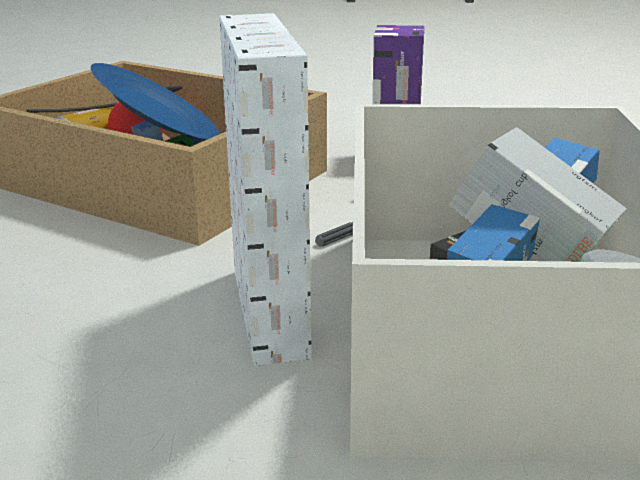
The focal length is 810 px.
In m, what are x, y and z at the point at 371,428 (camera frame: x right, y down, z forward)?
(0.040, 0.145, 0.620)

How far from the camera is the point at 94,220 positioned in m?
1.049

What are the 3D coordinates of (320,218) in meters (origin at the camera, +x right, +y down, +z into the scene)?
(0.001, -0.028, 1.050)

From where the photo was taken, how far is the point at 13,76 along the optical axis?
174.7 cm

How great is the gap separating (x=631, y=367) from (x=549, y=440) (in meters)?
0.085

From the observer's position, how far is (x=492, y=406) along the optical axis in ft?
1.989

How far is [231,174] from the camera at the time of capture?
0.819 meters

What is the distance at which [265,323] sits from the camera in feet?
2.391

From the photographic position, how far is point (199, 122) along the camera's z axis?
115.7 cm

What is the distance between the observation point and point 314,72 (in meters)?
1.759

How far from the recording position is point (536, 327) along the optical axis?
1.886 feet

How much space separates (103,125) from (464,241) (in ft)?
2.304

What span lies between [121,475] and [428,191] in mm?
499

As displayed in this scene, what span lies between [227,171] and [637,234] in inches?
18.80

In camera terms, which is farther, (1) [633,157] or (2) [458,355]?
(1) [633,157]

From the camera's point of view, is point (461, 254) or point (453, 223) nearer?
point (461, 254)

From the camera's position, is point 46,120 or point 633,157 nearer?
point 633,157
